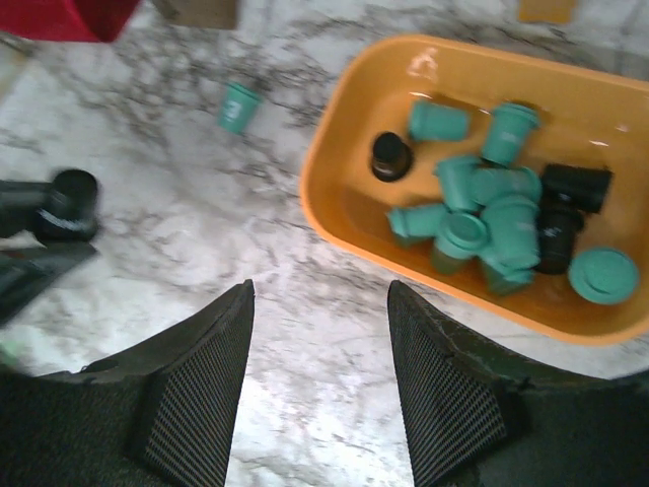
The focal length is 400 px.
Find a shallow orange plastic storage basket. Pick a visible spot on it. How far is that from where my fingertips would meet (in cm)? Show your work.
Where the fingertips would meet: pixel (311, 294), depth ≈ 14.9 cm
Shallow orange plastic storage basket: pixel (593, 112), depth ≈ 27.2 cm
Ahead = object depth − fingertip depth = 27.2 − 14.9 = 12.3 cm
Right of the fingertips ≈ 19.0 cm
Down from the fingertips ≈ -11.0 cm
Distance = √(ahead² + right² + down²) = √(12.3² + 19.0² + (-11.0)²) = 25.2 cm
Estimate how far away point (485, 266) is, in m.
0.286
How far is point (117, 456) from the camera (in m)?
0.058
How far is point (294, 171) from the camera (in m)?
0.374
